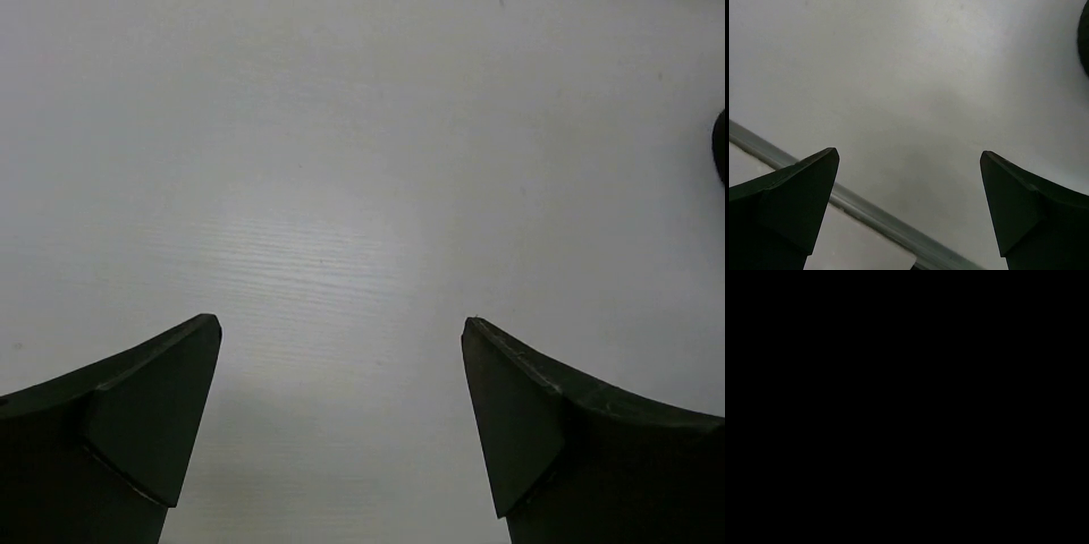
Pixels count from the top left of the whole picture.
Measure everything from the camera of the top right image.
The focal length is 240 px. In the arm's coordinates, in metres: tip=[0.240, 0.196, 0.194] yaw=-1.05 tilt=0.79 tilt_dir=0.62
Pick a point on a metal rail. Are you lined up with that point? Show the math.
Metal rail: at (855, 200)
Spot straight below the gripper: (928, 127)
Error right in the image ≈ -0.108 m
Error up in the image ≈ -0.111 m
Image right, in the arm's axes = (cos(yaw), sin(yaw)) = (cos(-1.05), sin(-1.05)) = (0.498, -0.867)
Image up, in the arm's axes = (-sin(yaw), cos(yaw)) = (0.867, 0.498)
Move = error right × image right + error up × image up = -0.108 × (0.498, -0.867) + (-0.111) × (0.867, 0.498) = (-0.150, 0.038) m
Target = tip + move = (0.240, 0.196) + (-0.150, 0.038) = (0.090, 0.234) m
Distance to move = √((-0.150)² + 0.038²) = 0.155 m
Lined up (within 0.02 m)? 0.155 ≥ 0.02, so no
